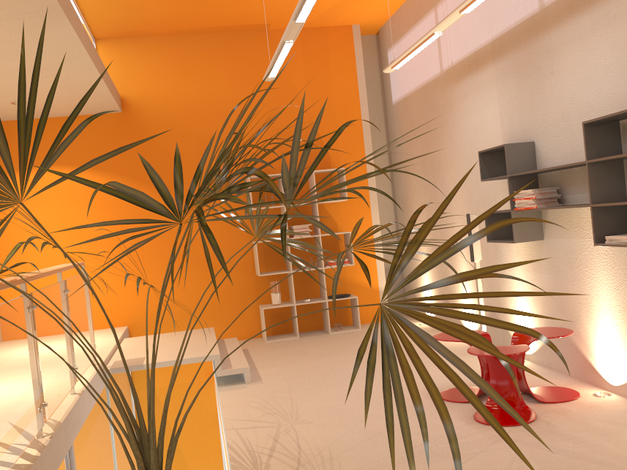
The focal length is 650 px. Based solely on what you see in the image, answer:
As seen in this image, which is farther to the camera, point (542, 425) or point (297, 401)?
point (297, 401)

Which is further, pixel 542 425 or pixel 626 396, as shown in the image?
pixel 626 396

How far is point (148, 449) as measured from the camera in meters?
2.72

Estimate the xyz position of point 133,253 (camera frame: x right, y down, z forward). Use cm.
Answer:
(-220, 22, 785)

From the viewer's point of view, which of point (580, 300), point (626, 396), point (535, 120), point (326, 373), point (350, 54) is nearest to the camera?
point (626, 396)

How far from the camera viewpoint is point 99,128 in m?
7.77

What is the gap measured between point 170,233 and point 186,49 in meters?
2.29

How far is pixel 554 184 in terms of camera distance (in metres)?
4.98

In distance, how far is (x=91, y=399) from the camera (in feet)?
16.0

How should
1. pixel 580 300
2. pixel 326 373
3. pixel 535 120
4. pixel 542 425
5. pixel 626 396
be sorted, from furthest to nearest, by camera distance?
pixel 326 373 → pixel 535 120 → pixel 580 300 → pixel 626 396 → pixel 542 425

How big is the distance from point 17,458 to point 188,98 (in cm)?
566

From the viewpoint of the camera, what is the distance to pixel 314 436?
13.9ft

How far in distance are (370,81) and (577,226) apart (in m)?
4.76

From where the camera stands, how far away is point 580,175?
466 centimetres

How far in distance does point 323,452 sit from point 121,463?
10.8 feet

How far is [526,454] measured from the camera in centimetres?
361

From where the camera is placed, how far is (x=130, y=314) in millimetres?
7851

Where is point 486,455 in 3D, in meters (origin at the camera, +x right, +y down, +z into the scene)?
(0.96, 1.23, 3.66)

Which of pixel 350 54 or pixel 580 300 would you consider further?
pixel 350 54

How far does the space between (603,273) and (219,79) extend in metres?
5.22

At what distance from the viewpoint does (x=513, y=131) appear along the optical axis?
5.50 m

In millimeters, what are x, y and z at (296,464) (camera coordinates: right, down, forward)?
(-99, 1334, 3774)

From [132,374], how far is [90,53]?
407cm
